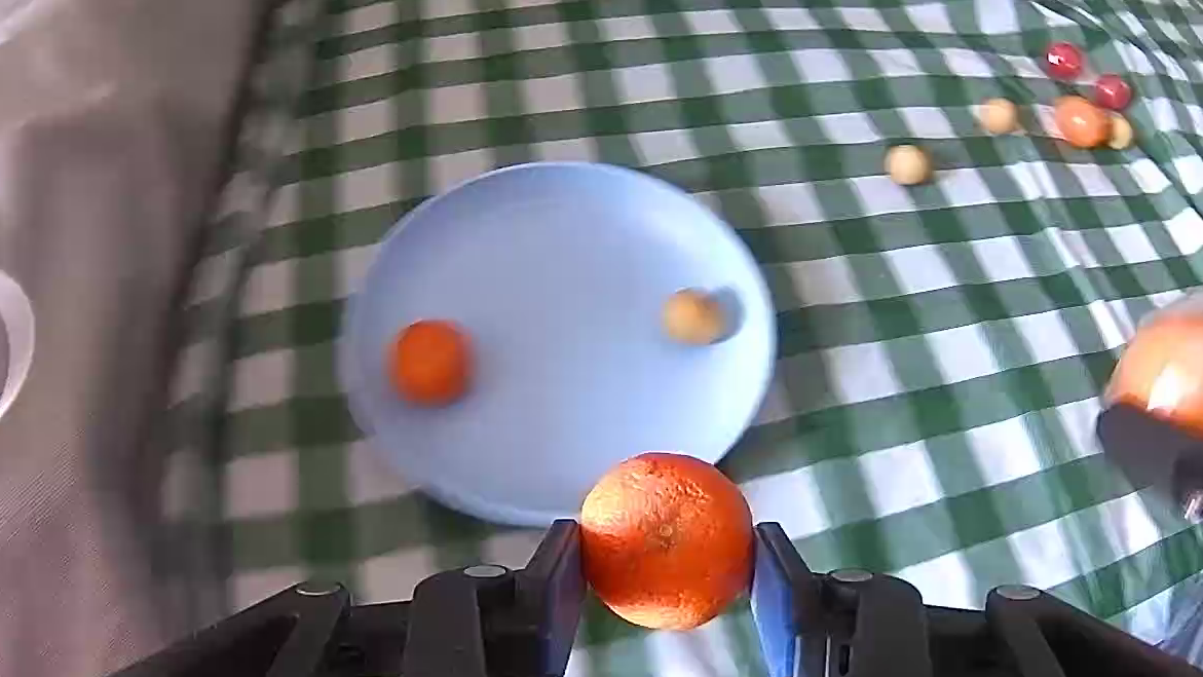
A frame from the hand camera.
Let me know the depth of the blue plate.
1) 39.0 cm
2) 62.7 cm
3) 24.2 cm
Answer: 1
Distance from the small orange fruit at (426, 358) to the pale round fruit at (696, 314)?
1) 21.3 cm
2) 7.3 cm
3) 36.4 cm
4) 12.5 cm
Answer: 4
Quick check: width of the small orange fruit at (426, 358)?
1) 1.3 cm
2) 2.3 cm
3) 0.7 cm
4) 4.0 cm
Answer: 4
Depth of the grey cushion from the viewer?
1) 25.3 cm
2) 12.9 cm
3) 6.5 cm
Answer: 1
